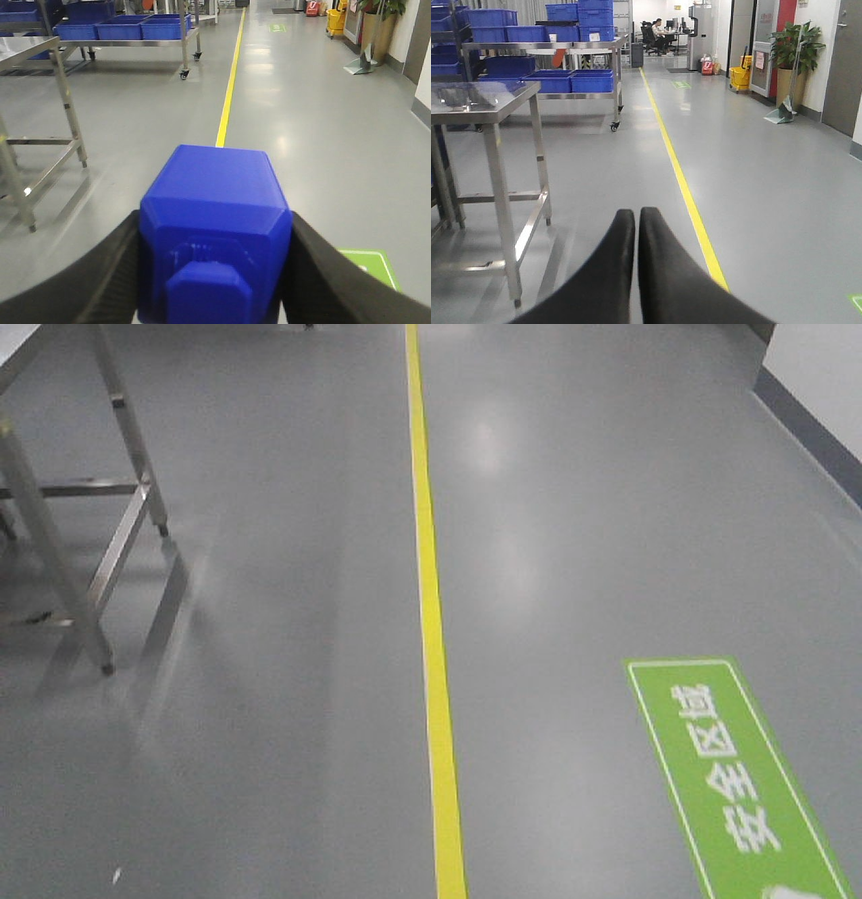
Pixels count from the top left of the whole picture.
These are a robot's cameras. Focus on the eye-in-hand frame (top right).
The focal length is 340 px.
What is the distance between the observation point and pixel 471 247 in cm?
165.9

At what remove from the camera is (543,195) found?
174.5 centimetres

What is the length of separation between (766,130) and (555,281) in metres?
2.67

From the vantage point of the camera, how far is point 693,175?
7.943 feet

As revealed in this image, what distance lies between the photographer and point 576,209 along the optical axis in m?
2.00

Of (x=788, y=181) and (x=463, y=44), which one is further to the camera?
(x=463, y=44)

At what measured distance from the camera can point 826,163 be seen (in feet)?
8.65

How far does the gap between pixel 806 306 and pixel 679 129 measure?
91.16 inches

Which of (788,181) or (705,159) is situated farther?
(705,159)

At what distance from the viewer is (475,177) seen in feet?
7.85

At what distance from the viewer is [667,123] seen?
11.853ft

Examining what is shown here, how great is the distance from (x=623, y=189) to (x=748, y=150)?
4.043 ft

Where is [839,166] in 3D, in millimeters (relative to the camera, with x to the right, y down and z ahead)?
(1436, 31, 2578)

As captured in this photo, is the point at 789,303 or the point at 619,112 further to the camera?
the point at 619,112

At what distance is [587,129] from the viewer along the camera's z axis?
345.0 cm

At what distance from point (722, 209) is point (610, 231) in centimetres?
196.4

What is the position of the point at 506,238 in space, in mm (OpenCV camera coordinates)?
(-491, 268, 1196)
